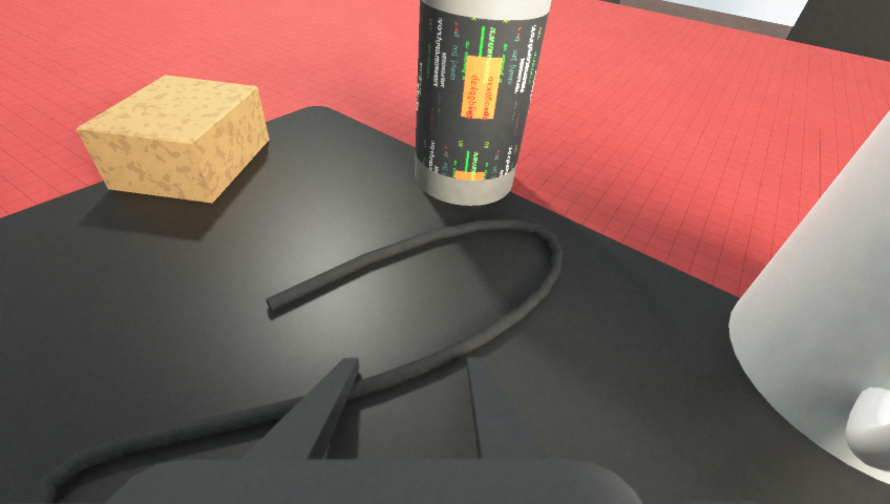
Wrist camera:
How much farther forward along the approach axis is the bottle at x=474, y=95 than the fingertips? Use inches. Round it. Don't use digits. Two inches.
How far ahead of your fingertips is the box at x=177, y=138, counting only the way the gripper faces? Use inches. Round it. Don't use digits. Two inches.
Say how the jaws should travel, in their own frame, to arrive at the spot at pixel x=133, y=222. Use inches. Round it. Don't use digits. Five inches left / two inches up / two inches forward.
